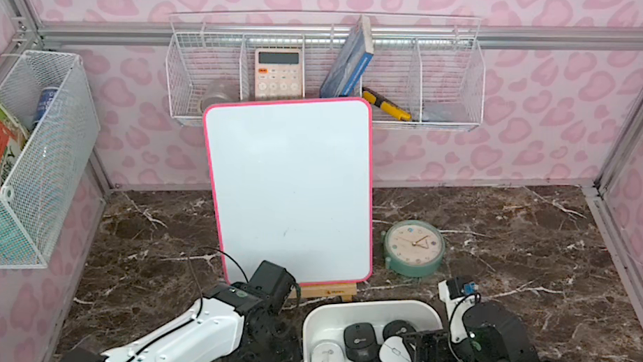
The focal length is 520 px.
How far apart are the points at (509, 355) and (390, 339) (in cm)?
31.5
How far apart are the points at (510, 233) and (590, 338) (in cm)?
27.0
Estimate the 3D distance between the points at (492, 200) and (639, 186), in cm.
31.3
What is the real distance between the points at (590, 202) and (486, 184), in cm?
23.8
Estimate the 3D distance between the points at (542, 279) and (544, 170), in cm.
31.9
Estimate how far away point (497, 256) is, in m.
1.101
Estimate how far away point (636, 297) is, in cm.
105.8
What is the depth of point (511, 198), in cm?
121.3
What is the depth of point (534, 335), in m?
0.975
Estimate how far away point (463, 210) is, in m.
1.187
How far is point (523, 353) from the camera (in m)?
0.641
